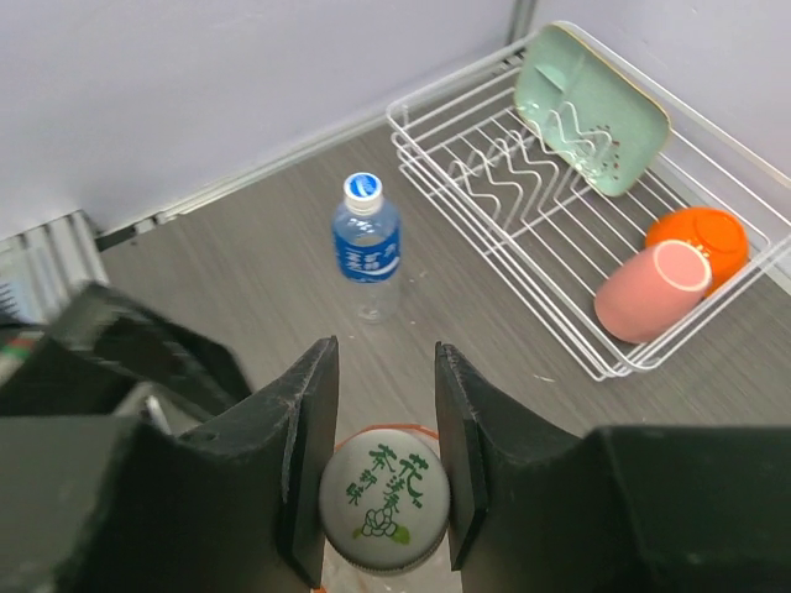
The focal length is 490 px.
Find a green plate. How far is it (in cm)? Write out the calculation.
Location: (566, 87)
Opposite edges: (551, 150), (616, 72)
Apparent size = √((616 - 551)² + (150 - 72)²) = 102 px
True size ≈ 12.5 cm
Depth = focal length · true size / apparent size = 490 · 12.5 / 102 = 60.0 cm
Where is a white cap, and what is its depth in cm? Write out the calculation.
Location: (386, 488)
Opposite edges: (319, 500), (449, 500)
Apparent size = 449 - 319 = 130 px
True size ≈ 2.7 cm
Depth = focal length · true size / apparent size = 490 · 2.7 / 130 = 10.2 cm
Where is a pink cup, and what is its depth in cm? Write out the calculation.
Location: (660, 284)
Opposite edges: (630, 260), (676, 321)
Apparent size = √((676 - 630)² + (321 - 260)²) = 76 px
True size ≈ 7.4 cm
Depth = focal length · true size / apparent size = 490 · 7.4 / 76 = 47.7 cm
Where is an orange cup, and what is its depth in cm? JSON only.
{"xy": [710, 229], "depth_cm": 54.5}
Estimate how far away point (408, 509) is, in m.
0.100
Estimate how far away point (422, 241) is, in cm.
61.7
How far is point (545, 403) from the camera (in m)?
0.525
